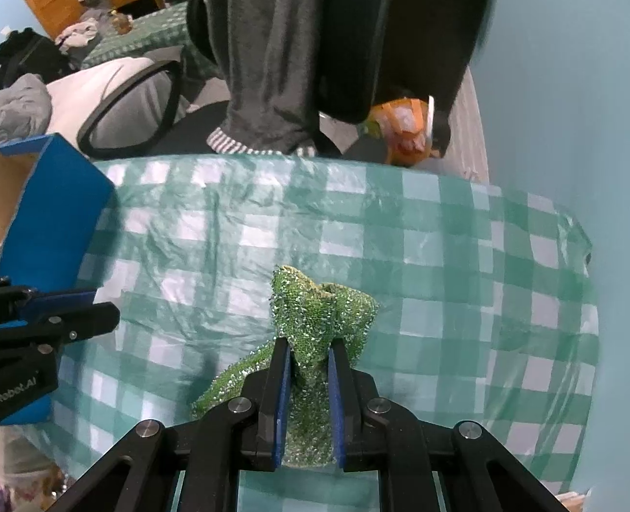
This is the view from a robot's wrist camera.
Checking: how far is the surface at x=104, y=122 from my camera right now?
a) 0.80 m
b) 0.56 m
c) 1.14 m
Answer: a) 0.80 m
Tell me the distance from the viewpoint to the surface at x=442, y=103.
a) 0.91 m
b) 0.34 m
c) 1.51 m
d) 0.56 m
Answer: a) 0.91 m
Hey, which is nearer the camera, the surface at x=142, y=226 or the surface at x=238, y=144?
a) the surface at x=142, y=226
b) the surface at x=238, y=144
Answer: a) the surface at x=142, y=226
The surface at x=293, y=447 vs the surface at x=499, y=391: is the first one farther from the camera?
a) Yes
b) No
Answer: b) No
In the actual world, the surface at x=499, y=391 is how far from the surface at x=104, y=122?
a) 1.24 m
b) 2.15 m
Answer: a) 1.24 m
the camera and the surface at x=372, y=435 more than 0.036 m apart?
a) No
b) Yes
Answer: b) Yes
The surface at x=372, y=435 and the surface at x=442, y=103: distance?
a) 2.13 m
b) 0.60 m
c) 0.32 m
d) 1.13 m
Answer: d) 1.13 m
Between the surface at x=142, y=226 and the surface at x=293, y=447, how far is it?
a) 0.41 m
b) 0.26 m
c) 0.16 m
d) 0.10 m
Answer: b) 0.26 m
